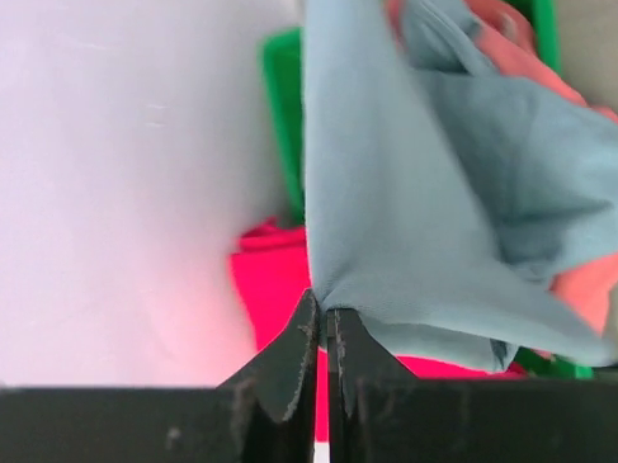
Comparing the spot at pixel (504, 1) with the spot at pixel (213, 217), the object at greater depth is the spot at pixel (213, 217).
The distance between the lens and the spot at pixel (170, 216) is 39 cm.
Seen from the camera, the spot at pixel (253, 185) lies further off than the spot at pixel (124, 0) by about 10 cm.
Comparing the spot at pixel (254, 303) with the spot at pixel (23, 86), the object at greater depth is the spot at pixel (254, 303).
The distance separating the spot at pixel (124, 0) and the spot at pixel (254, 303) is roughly 25 cm.
